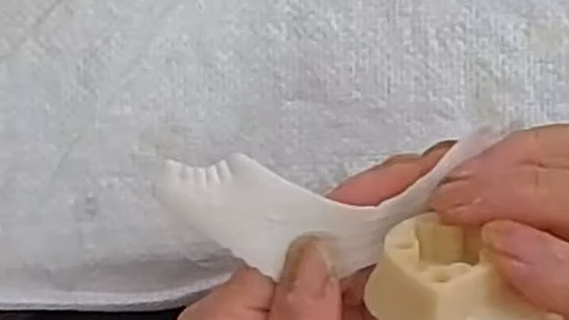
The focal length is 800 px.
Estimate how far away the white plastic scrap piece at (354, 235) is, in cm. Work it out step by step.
Edge pixels: (162, 173), (492, 142)
Real size: about 8.9 cm
Size in the image = sqrt((492 - 162)^2 + (173 - 142)^2) = 331 px
Depth = focal length * real size / size in the image = 800 * 8.9 / 331 = 21.5 cm
